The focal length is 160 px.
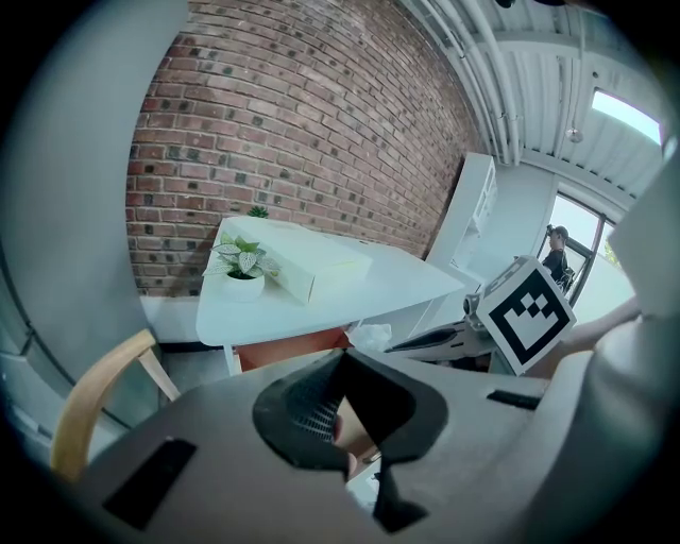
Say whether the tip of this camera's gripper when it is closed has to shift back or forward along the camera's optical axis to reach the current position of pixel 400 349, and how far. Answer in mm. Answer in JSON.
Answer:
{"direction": "forward", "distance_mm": 72}

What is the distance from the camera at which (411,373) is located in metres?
0.070

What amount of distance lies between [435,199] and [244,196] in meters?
1.540

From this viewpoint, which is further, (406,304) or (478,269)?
(478,269)

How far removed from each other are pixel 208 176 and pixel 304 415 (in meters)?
0.762

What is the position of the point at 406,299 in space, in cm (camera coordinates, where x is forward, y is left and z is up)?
(42.3, -17.6, -7.7)

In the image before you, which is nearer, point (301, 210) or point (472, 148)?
point (301, 210)

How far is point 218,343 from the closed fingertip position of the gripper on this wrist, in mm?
158

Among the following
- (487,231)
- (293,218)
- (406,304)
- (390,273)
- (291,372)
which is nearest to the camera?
(291,372)

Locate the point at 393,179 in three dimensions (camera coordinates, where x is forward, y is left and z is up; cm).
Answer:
(95.3, -33.8, 61.3)

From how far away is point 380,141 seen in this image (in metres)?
0.768

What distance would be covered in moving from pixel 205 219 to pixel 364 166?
0.828 metres

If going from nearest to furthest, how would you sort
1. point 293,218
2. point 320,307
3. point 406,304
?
point 320,307, point 406,304, point 293,218

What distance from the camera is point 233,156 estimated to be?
46.9 centimetres

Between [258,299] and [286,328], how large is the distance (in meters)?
0.071

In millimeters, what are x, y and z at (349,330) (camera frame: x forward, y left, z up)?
(452, -19, -175)

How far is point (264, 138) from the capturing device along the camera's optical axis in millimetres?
494

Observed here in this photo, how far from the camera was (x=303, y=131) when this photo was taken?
21.84 inches

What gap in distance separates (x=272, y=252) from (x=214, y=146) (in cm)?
57.8

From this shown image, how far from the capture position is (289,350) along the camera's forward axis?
353 millimetres

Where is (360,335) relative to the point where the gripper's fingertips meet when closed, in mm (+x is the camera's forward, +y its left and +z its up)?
(82, -15, -27)

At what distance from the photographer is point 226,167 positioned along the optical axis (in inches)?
18.71

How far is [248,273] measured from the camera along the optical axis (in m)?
0.183

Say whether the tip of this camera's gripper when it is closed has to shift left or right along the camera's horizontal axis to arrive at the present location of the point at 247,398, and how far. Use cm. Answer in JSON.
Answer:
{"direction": "left", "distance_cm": 4.6}

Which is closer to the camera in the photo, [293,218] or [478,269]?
[293,218]

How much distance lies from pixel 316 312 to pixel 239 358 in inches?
7.88

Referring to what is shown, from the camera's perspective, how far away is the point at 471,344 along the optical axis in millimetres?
114
